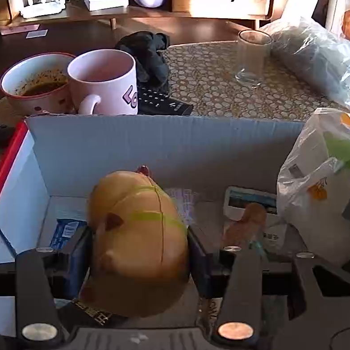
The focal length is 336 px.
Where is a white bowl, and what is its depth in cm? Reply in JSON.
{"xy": [35, 84], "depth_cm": 49.4}
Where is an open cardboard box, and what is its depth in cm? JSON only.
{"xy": [164, 142], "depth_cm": 29.9}
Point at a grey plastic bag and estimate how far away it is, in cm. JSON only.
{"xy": [320, 62], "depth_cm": 46.1}
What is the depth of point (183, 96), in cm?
49.3
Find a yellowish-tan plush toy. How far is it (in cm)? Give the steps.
Position in the image: (137, 236)
Endpoints: (92, 242), (188, 246)
Apparent size = sqrt((188 - 92)^2 + (246 - 242)^2) = 96 px
Actual size ≈ 3.7 cm
Depth = focal length * actual size / apparent size = 336 * 3.7 / 96 = 13.0 cm
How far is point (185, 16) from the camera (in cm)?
158.9
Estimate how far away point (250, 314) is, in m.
0.064
